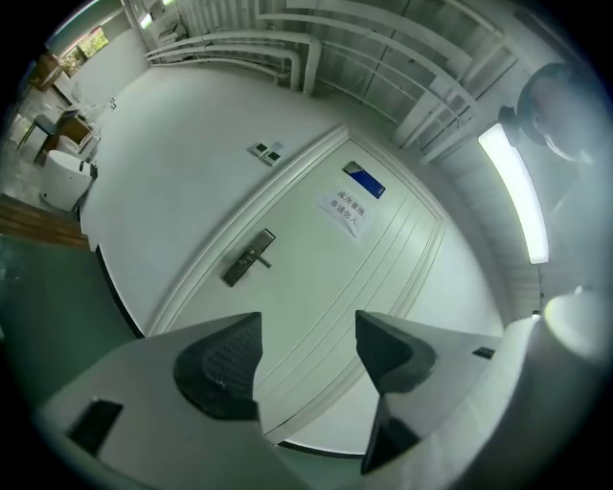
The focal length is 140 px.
Please estimate the real-world length of the paper notice at 345,212, taking its longest visible dimension. Round it. Spell it out.
Twenty-eight centimetres
Need depth of the paper notice at 345,212 from the camera. Round it. Spell it out.
Seventy-seven centimetres
How far is the paper notice at 345,212 to the blue sign at 364,180? Round it. Spell it out.
Twenty-seven centimetres
camera to the blue sign at 364,180 distance pls
Round it. Spell it out.
Eighty-two centimetres
